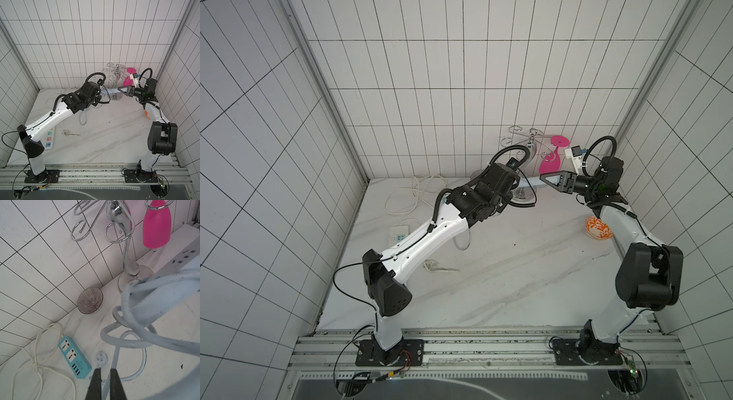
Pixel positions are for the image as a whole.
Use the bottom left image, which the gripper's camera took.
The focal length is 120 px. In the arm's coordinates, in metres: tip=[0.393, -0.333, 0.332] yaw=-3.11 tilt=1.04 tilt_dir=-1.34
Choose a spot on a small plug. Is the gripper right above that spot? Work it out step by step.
Small plug: at (101, 358)
Where the gripper would land: (139, 380)
Gap right in the image ≈ -0.113 m
Gap up in the image ≈ 0.061 m
Image right, in the arm's axes = (cos(yaw), sin(yaw)) = (cos(-3.11), sin(-3.11)) = (-1.000, -0.032)
Image up, in the arm's axes = (-sin(yaw), cos(yaw)) = (0.032, -1.000)
Move = gap right * image right + gap up * image up = -0.113 * (-1.000, -0.032) + 0.061 * (0.032, -1.000) = (0.115, -0.057) m
New position = tip + move = (0.393, -0.333) + (0.115, -0.057) = (0.508, -0.390) m
Length of the move = sqrt(0.115^2 + (-0.057)^2) = 0.128 m
Lined up (within 0.02 m)? 0.128 >= 0.02, so no
